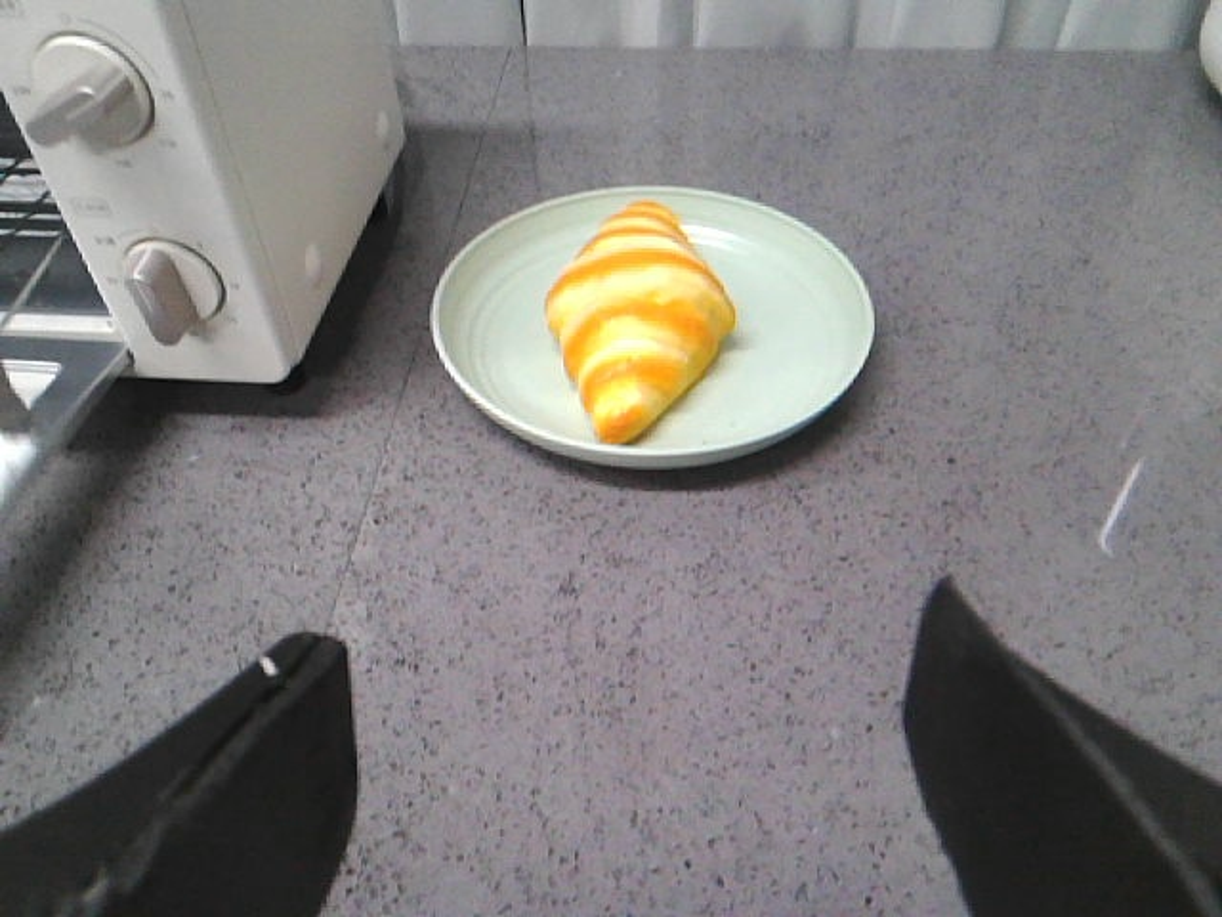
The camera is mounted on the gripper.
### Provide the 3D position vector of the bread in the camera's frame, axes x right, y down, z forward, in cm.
(1.6, -5.0, 39.1)

